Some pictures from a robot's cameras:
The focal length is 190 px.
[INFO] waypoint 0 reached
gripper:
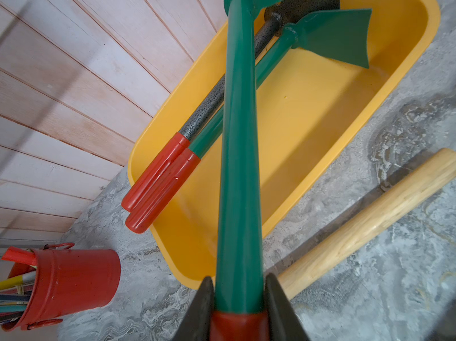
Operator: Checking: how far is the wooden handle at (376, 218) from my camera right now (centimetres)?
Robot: 17.0 centimetres
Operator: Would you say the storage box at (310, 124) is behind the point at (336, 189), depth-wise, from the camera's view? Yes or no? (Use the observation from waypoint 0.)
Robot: yes
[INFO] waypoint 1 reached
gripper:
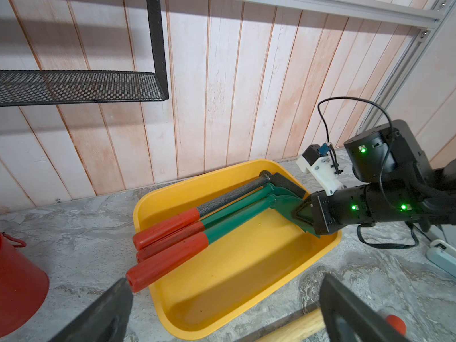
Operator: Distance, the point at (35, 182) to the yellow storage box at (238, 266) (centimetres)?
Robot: 44.6 centimetres
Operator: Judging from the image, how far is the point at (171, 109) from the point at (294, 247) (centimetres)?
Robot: 38.0 centimetres
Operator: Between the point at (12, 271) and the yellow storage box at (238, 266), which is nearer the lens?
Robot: the point at (12, 271)
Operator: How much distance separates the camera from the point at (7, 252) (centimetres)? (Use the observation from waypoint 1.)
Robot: 23.7 centimetres
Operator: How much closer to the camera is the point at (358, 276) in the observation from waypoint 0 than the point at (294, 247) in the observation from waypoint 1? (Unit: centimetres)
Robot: 21.6 centimetres
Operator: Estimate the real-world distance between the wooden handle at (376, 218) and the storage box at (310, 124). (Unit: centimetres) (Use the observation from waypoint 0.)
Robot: 12.8 centimetres
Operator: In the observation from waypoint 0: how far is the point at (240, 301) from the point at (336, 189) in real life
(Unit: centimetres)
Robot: 19.0 centimetres
